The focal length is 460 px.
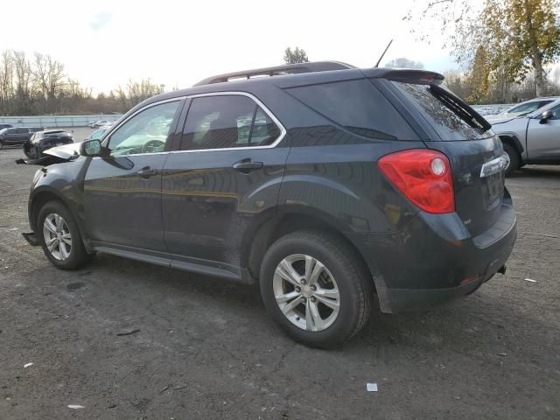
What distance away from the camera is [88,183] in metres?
4.39

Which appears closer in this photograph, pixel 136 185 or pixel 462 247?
pixel 462 247

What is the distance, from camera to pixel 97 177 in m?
4.32

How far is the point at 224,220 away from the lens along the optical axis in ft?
11.1

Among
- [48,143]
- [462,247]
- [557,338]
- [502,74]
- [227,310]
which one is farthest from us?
[48,143]

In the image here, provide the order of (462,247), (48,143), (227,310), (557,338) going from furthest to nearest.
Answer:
1. (48,143)
2. (227,310)
3. (557,338)
4. (462,247)

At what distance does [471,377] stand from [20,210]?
27.0ft

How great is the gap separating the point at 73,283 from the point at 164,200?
1549 millimetres

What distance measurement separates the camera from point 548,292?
3.87 m

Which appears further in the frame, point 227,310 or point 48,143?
point 48,143

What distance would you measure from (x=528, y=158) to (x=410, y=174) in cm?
894

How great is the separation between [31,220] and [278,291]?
11.0ft

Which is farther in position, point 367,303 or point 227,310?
point 227,310

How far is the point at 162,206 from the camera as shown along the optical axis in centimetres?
378

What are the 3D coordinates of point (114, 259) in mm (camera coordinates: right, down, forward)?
(-1874, 559, 5246)

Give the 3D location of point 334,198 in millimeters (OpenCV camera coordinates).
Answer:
(332, -72, 2814)

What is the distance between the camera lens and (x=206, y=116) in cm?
365

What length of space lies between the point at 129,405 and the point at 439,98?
2760mm

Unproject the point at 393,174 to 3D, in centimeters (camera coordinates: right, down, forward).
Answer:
(65, -20, 264)

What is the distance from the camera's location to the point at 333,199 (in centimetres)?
282

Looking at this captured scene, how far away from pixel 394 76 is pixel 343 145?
1.90 ft

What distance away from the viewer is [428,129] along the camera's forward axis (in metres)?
2.73

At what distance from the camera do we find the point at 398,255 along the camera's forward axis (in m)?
2.66
